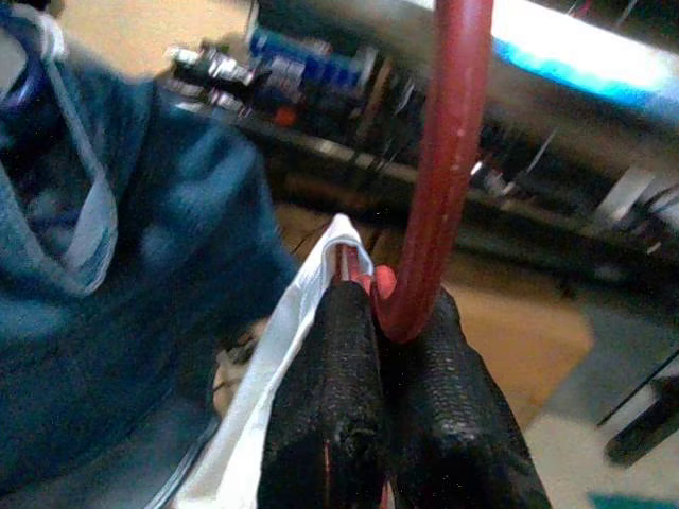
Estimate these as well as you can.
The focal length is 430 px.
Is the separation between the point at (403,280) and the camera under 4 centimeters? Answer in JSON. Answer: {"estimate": false}
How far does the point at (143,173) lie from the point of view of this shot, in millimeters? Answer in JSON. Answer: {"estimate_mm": 231}
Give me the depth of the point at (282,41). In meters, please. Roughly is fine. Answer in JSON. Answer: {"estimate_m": 0.98}
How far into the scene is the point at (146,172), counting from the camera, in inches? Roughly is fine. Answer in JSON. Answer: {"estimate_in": 9}
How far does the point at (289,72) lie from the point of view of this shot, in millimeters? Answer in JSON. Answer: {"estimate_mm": 967}
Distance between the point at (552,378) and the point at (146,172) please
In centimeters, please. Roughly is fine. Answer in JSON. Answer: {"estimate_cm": 104}
